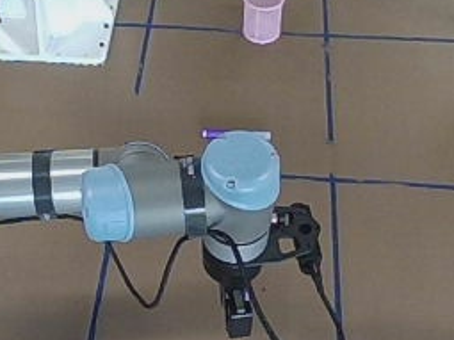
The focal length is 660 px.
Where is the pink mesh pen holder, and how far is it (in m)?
(262, 13), 1.383 m
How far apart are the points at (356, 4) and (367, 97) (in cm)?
29.8
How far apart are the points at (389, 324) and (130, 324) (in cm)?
42.0
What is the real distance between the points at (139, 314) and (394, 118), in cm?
65.2
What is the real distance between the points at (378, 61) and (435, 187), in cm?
34.3
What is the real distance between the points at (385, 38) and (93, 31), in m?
0.648
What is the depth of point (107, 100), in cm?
135.6
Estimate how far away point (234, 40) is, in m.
1.460
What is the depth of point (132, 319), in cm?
107.9
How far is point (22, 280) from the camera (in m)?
1.120
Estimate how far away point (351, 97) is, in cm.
136.5
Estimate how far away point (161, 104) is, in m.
1.350
